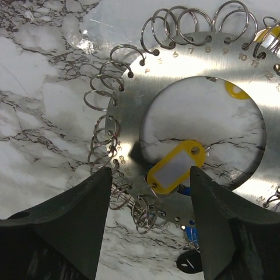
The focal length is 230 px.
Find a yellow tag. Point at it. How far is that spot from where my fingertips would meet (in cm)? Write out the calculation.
Where the fingertips would meet: pixel (149, 171), depth ≈ 14.9 cm
Yellow tag: pixel (175, 166), depth ≈ 16.9 cm
Forward = object depth - fingertip depth = 16.9 - 14.9 = 2.0 cm
Right of the fingertips ≈ 1.8 cm
Down from the fingertips ≈ -0.1 cm
Distance = sqrt(forward^2 + right^2 + down^2) = sqrt(2.0^2 + 1.8^2 + (-0.1)^2) = 2.7 cm
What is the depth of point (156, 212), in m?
0.181
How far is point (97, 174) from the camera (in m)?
0.127
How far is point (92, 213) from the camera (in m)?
0.105
